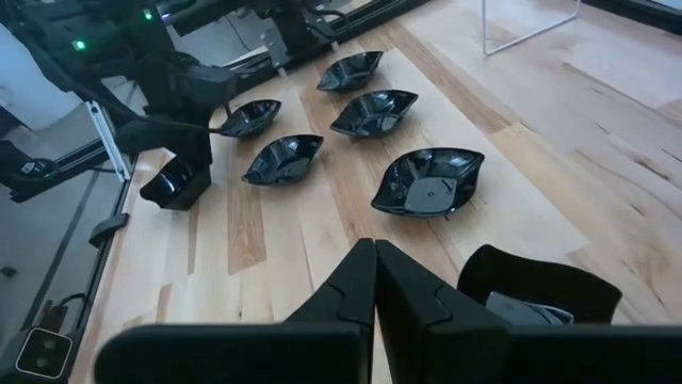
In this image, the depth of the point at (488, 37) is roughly 0.47 meters.
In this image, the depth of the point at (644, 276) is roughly 0.23 meters.
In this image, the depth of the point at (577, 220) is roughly 0.27 meters.
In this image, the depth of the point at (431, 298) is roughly 0.07 meters.
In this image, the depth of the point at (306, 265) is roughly 0.33 meters.
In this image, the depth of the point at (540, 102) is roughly 0.36 meters.
